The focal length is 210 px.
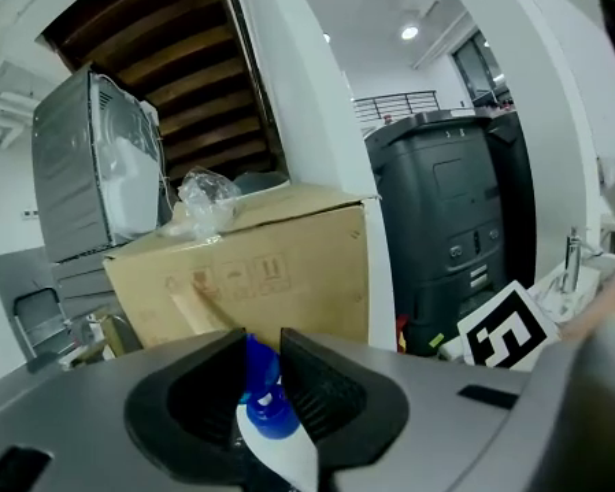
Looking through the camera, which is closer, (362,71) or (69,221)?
(69,221)

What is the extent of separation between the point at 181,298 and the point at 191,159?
6.419 ft

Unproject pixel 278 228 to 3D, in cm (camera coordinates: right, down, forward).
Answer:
(-4.2, -2.6, 30.7)

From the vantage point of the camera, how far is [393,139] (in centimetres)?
64.7

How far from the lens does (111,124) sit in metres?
0.532

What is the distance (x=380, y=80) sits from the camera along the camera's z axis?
456.8 cm

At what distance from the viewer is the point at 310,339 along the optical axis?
102 mm

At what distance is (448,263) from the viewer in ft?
2.373

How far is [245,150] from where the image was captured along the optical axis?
1782 millimetres

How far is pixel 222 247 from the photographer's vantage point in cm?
30.5

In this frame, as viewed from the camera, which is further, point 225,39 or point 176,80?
point 176,80

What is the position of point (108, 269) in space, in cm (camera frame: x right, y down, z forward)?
(-39.5, 5.9, 30.2)

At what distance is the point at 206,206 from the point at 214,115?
56.84 inches

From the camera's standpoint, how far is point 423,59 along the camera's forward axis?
4.278 meters

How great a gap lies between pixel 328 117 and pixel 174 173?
6.388 ft

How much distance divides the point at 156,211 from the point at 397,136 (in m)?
1.029

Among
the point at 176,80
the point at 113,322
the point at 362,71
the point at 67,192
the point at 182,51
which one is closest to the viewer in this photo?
the point at 113,322

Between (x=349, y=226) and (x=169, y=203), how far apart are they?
96.9 centimetres

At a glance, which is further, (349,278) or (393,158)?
(393,158)

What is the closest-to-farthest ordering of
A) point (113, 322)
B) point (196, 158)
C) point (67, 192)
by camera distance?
point (113, 322), point (67, 192), point (196, 158)

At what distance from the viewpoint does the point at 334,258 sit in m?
0.340

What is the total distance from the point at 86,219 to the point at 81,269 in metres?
0.217

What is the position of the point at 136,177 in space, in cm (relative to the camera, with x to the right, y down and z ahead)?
(-71.1, -28.3, 65.1)
